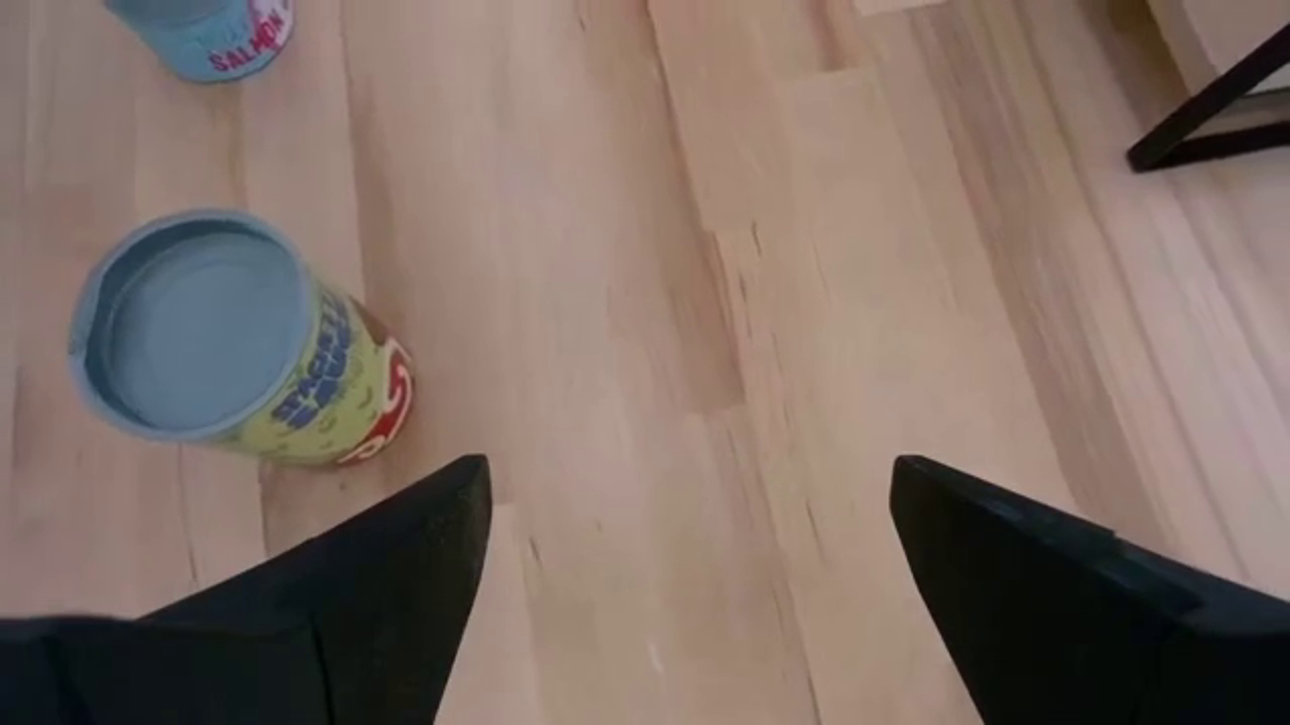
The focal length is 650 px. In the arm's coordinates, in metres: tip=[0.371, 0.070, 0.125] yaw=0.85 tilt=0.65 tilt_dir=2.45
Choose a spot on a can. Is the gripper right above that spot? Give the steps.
Can: pixel (230, 355)
Going straight down, the gripper lands at: (679, 522)
Error right in the image ≈ -0.122 m
Error up in the image ≈ 0.038 m
Image right, in the arm's axes = (cos(yaw), sin(yaw)) = (cos(0.85), sin(0.85)) = (0.660, 0.751)
Image up, in the arm's axes = (-sin(yaw), cos(yaw)) = (-0.751, 0.660)
Move = error right × image right + error up × image up = -0.122 × (0.660, 0.751) + 0.038 × (-0.751, 0.660) = (-0.109, -0.067) m
Goal = tip + move = (0.371, 0.070) + (-0.109, -0.067) = (0.262, 0.003) m
Length of the move = √((-0.109)² + (-0.067)²) = 0.128 m
Lined up (within 0.02 m)? 0.128 ≥ 0.02, so no
